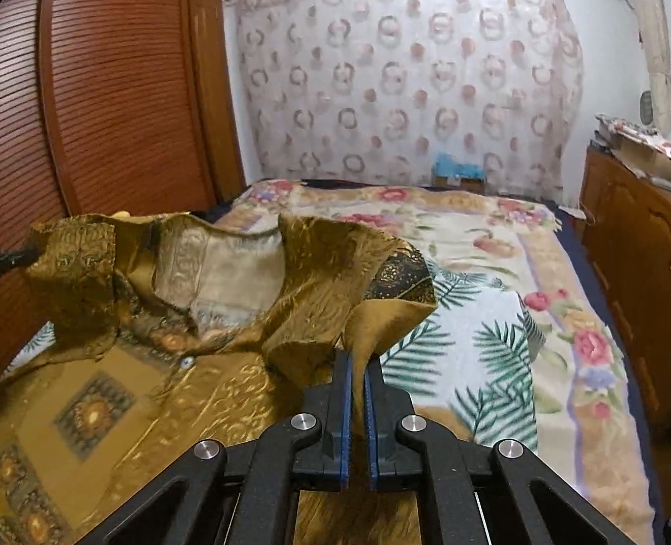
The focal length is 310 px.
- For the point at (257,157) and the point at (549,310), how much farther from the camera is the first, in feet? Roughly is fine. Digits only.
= 5
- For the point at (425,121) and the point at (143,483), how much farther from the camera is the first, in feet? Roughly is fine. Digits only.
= 5
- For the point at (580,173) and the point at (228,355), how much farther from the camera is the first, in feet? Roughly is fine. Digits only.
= 4
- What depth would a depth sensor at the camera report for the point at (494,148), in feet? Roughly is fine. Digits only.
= 5
